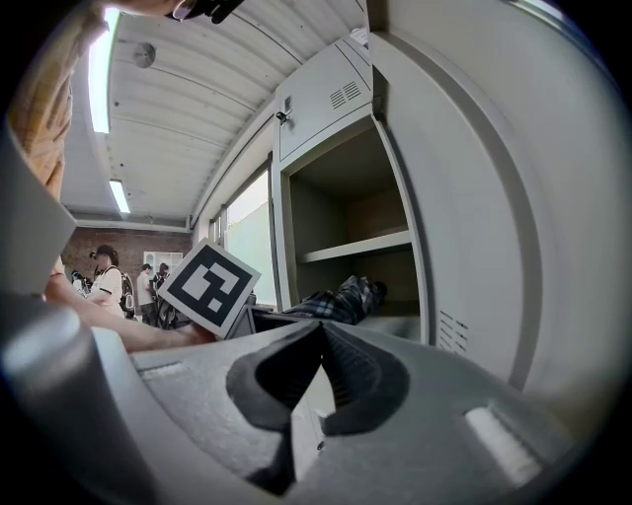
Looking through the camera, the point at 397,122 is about 160 mm away.
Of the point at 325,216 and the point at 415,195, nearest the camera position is the point at 415,195.
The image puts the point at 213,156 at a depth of 1848 mm.
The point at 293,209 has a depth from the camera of 375 mm.
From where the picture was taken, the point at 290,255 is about 330 mm away.
